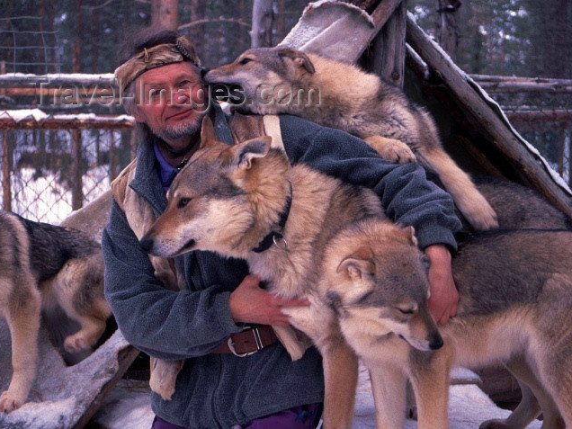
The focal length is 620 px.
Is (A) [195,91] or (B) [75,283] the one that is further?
(B) [75,283]

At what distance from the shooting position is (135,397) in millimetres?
4581

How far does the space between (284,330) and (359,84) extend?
5.57 ft

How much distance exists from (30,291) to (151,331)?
1821mm

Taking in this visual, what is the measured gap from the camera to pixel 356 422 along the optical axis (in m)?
3.77

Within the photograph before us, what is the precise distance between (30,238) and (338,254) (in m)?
2.87

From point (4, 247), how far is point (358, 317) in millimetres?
2939

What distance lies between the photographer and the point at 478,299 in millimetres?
2837

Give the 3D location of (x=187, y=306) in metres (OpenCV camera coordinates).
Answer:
(-0.47, 0.44, 2.93)

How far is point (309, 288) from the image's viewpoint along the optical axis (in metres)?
2.78

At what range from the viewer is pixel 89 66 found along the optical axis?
1584 centimetres

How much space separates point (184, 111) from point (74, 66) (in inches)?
492

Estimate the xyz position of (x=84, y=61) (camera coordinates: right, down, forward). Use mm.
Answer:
(-5120, -3877, 15663)

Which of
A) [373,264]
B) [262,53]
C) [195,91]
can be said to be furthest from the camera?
[262,53]

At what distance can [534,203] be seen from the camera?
11.9 ft

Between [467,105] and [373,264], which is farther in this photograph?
[467,105]

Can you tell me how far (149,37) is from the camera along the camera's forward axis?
3.25 metres

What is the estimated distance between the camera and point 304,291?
2.77 metres

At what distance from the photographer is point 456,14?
8.75 m

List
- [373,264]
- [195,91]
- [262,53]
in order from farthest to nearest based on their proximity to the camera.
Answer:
[262,53] → [195,91] → [373,264]

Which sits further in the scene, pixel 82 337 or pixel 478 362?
pixel 82 337

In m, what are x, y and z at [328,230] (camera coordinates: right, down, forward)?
(0.20, 0.08, 2.87)

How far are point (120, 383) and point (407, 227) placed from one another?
3.10 m
